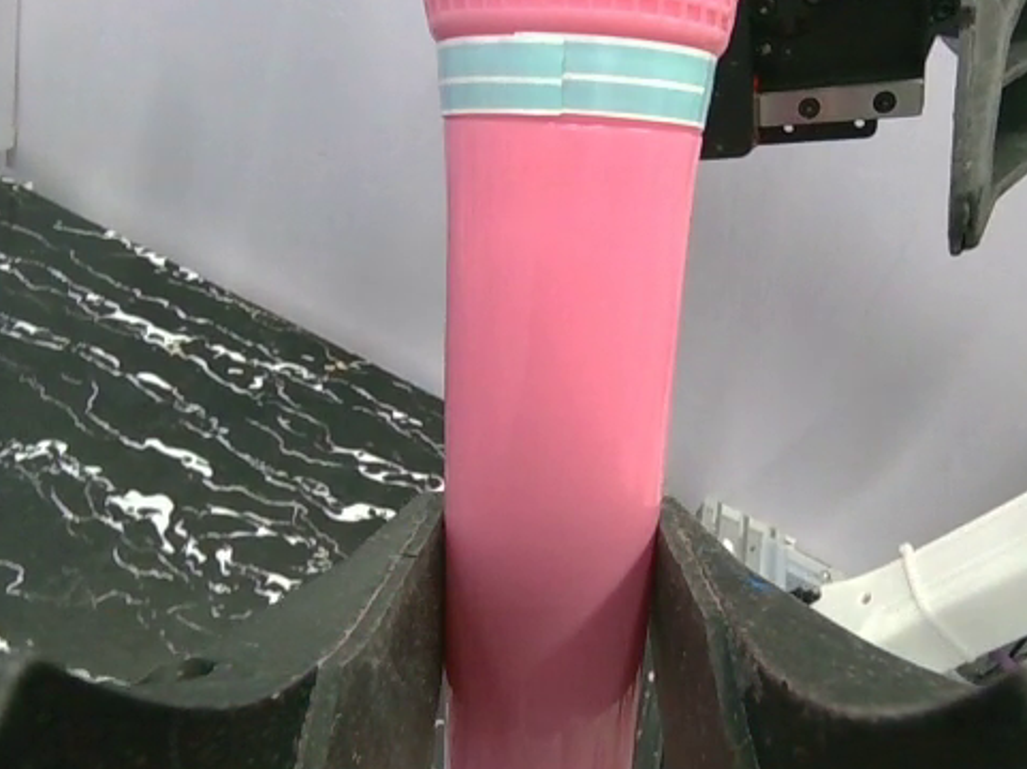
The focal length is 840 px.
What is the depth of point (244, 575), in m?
0.539
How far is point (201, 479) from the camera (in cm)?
58.5
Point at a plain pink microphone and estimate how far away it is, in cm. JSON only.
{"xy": [581, 7], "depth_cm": 9.3}
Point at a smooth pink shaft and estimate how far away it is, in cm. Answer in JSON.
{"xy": [571, 210], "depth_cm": 10.1}
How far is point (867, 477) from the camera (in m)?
0.757
